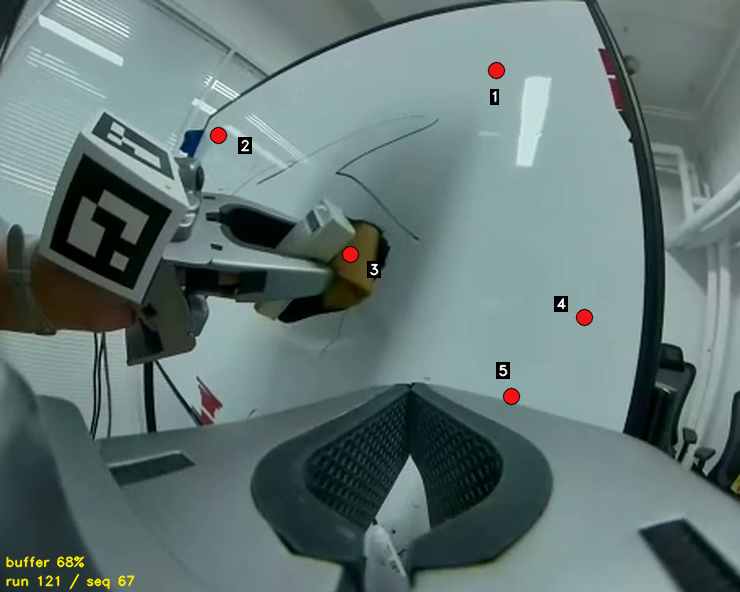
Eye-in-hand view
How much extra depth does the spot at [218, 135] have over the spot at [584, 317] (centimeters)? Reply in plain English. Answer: Looks like 44.9 cm.
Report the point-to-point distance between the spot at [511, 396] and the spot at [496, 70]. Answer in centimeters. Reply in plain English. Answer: Looks like 36.8 cm.
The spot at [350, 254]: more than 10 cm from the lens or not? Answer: yes
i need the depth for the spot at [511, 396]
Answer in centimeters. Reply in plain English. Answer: Its depth is about 18.3 cm.
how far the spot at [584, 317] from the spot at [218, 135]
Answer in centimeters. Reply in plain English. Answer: Close to 91.6 cm.
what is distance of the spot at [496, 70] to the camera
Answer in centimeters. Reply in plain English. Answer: 19.7 cm from the camera.
